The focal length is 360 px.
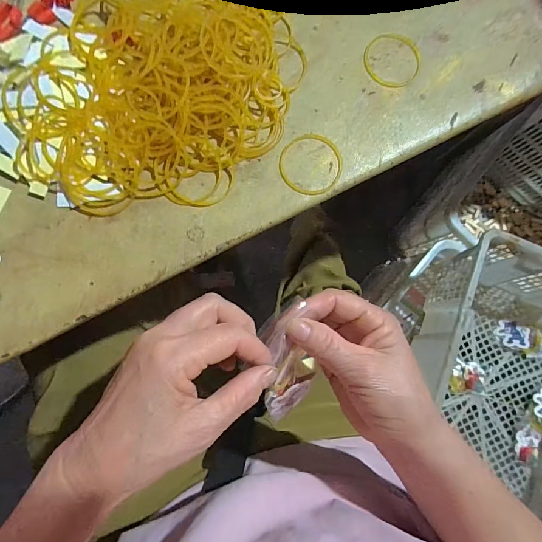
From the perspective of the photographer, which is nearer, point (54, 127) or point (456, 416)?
point (54, 127)

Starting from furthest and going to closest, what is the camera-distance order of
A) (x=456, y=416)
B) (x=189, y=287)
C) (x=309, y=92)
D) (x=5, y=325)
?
(x=189, y=287) > (x=456, y=416) > (x=309, y=92) > (x=5, y=325)

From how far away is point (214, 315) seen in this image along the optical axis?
0.236m

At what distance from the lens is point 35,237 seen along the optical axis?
24.7 centimetres

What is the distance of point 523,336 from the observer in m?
0.695

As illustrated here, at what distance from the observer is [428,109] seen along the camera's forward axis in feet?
0.956

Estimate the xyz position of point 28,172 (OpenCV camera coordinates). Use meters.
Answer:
(-0.168, -0.068, 0.247)

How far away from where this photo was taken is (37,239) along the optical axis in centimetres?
24.7

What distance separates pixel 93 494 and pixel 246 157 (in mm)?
233

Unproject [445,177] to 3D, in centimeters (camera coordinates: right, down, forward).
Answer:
(49.8, -26.9, 101.8)

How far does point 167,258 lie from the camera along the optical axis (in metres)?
0.254

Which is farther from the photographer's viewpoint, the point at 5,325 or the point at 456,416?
the point at 456,416

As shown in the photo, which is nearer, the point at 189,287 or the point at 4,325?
the point at 4,325

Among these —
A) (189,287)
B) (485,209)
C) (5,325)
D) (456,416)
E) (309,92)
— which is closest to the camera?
(5,325)

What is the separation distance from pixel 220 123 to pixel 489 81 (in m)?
0.229

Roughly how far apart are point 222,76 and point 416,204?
0.907 metres

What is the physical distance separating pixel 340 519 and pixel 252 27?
1.257ft

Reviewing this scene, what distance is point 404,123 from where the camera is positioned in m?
0.288

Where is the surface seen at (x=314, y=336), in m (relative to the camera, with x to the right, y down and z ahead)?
(0.029, 0.044, 0.237)

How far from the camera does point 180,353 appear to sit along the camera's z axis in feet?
0.667

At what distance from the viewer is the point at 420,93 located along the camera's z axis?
11.55 inches

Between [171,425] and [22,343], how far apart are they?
12.1 cm
